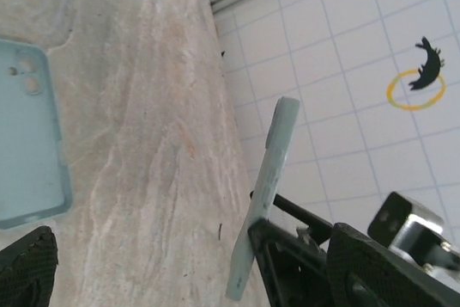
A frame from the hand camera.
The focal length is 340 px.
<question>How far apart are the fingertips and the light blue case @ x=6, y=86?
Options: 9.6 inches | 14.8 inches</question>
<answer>9.6 inches</answer>
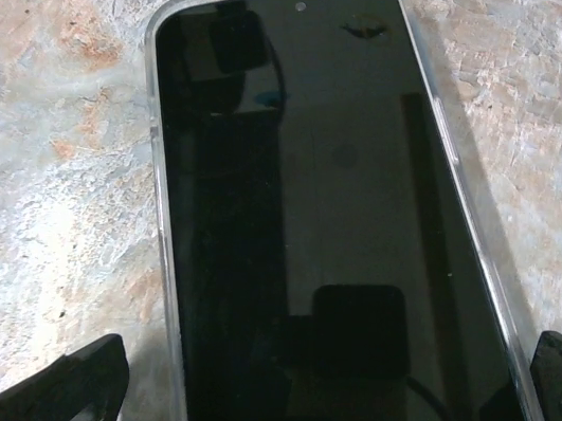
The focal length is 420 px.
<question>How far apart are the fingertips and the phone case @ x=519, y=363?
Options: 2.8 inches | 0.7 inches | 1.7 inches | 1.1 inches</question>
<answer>1.7 inches</answer>
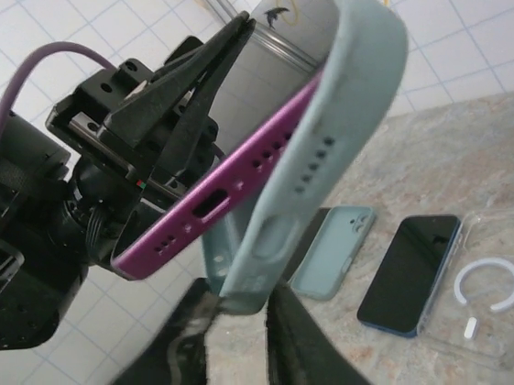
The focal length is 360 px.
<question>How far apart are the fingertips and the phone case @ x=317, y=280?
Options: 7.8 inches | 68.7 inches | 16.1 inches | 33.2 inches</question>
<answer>16.1 inches</answer>
